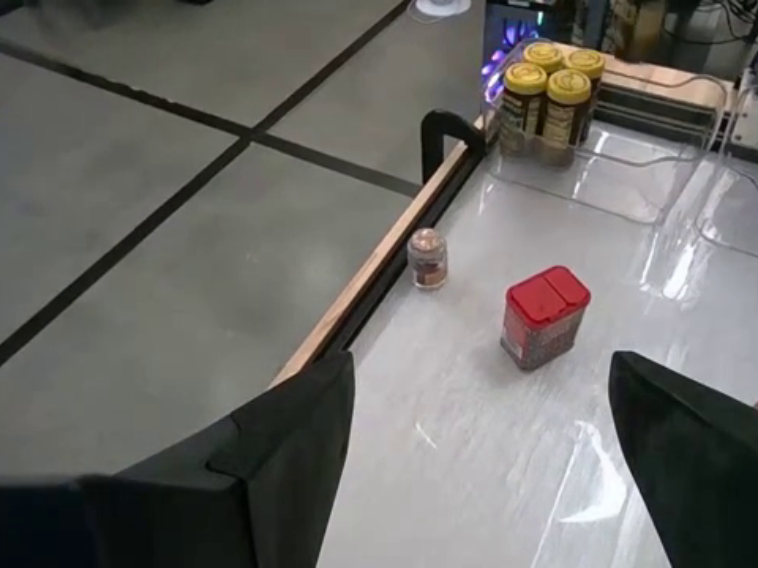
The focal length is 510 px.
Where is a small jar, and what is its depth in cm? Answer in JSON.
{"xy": [425, 246], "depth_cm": 51.1}
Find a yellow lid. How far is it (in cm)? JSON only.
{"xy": [569, 85], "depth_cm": 57.9}
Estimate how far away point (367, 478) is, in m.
0.433
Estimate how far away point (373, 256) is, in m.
0.572
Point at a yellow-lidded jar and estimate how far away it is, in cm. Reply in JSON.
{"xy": [523, 100], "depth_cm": 60.5}
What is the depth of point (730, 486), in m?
0.069
